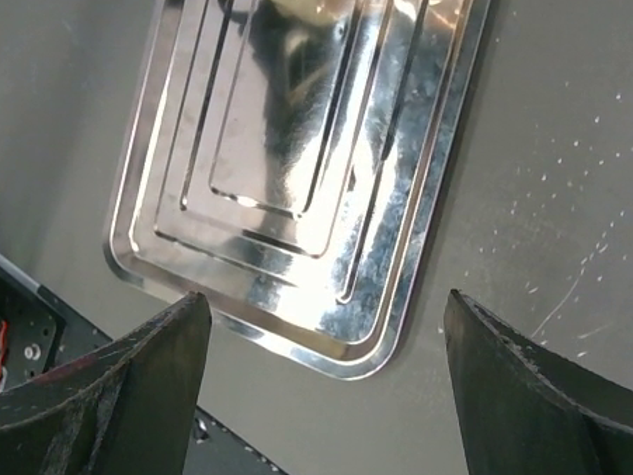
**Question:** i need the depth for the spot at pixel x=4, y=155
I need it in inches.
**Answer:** Around 21.2 inches

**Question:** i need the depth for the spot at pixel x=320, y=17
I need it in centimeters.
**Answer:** Around 36.3 centimeters

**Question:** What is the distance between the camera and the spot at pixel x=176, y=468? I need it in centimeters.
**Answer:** Around 11.8 centimeters

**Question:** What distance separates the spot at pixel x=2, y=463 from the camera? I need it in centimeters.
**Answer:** Around 5.7 centimeters

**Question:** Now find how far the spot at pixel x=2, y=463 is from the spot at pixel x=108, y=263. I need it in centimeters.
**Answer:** Around 40.9 centimeters

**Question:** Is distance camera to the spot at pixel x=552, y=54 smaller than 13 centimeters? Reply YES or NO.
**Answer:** NO

